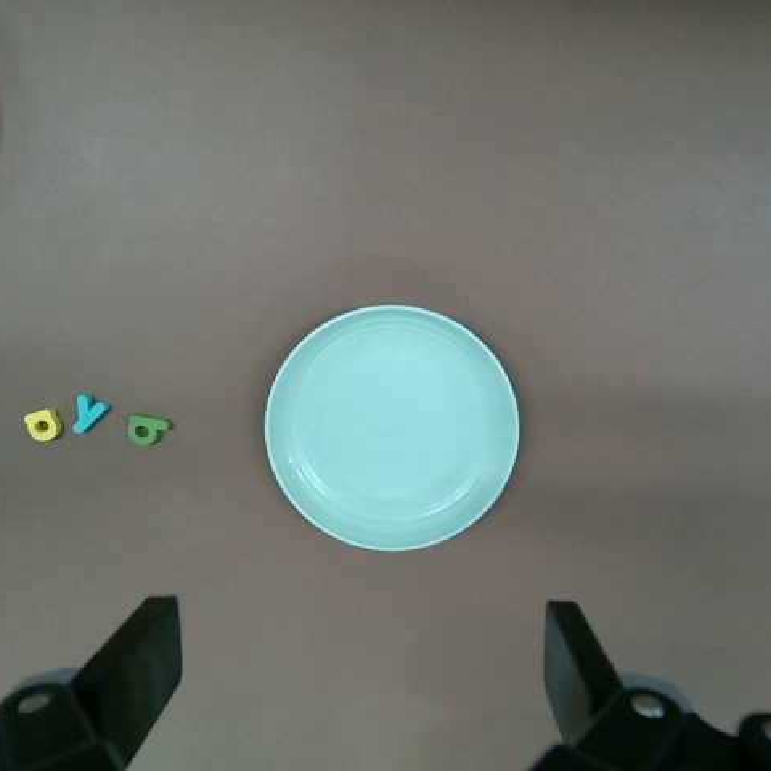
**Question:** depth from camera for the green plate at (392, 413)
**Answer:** 50.6cm

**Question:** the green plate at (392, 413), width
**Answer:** 19.7cm

